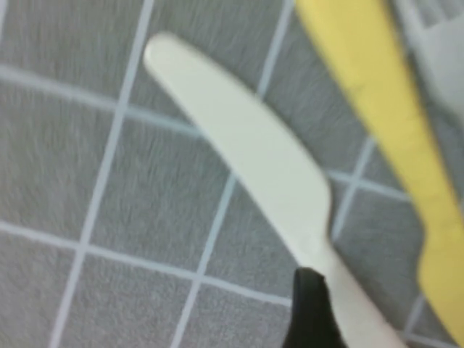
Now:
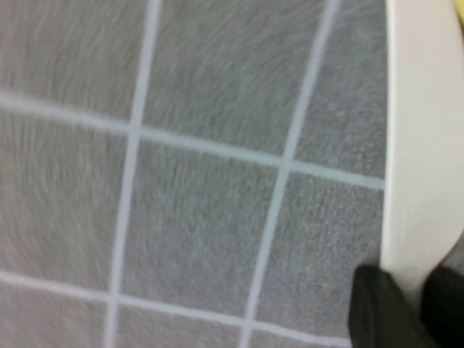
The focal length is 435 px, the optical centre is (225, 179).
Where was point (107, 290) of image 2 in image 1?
[78, 240]
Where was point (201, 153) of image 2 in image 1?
[175, 131]
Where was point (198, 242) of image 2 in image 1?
[164, 205]
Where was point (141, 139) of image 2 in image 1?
[126, 116]
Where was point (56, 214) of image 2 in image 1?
[43, 171]
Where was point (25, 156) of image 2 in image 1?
[21, 118]
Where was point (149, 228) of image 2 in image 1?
[124, 190]
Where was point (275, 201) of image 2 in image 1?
[231, 176]
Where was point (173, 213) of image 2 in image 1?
[146, 179]
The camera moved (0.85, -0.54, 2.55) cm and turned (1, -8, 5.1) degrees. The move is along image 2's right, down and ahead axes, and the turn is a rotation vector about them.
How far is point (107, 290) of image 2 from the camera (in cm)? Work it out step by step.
Same point in image 1: (78, 240)
Lens distortion: small
With the camera's turn undone = (78, 240) rotated by (-1, 8, -5.1) degrees = (149, 255)
Parallax in x = 149 − 107 = 42 px
Pixels from centre = 149 − 225 = -76 px
Depth = (focal length × move right − pixels from centre × move ahead) ÷ parallax = (435 × 0.85 − (-76) × 2.55) ÷ 42 = (369.75 − (-193.8)) ÷ 42 = 563.55 ÷ 42 = 13.4 cm
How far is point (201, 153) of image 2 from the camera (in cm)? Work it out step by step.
Same point in image 1: (175, 131)
Lens distortion: small
With the camera's turn undone = (175, 131) rotated by (-1, 8, -5.1) degrees = (232, 141)
Parallax in x = 232 − 201 = 31 px
Pixels from centre = 232 − 225 = 7 px
Depth = (focal length × move right − pixels from centre × move ahead) ÷ parallax = (435 × 0.85 − 7 × 2.55) ÷ 31 = (369.75 − 17.85) ÷ 31 = 351.9 ÷ 31 = 11.4 cm
